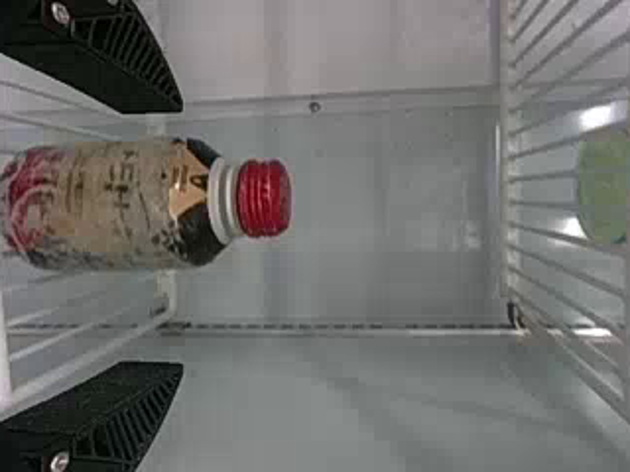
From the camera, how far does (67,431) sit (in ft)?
0.371

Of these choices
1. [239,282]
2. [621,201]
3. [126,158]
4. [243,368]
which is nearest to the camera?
[621,201]

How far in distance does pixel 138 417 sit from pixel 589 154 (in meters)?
0.218

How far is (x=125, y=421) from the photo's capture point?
0.132 metres

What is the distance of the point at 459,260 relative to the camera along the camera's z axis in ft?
1.123

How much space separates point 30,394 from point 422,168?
29.2 centimetres

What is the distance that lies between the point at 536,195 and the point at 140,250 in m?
0.269

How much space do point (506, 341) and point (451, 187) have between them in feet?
0.410

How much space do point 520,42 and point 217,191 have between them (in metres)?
0.252

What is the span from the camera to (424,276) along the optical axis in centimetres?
34.8

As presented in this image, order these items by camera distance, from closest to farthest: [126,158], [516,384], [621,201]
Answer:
1. [621,201]
2. [126,158]
3. [516,384]

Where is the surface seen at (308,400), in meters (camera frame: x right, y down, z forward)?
(-0.003, 0.087, 0.227)

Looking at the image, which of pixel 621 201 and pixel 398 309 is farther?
pixel 398 309

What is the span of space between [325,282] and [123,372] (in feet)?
0.720

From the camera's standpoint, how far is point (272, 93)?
354 millimetres

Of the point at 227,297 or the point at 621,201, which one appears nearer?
the point at 621,201

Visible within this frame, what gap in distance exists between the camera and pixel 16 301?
0.362m

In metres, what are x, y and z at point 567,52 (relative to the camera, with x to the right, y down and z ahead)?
(0.187, -0.137, 0.303)

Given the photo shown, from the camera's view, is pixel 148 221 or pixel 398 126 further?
pixel 398 126

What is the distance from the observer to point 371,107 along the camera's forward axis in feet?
1.134

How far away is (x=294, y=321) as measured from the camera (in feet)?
1.188

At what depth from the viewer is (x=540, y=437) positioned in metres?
0.178

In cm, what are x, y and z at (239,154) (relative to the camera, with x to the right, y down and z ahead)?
(-6.4, -6.9, 36.7)
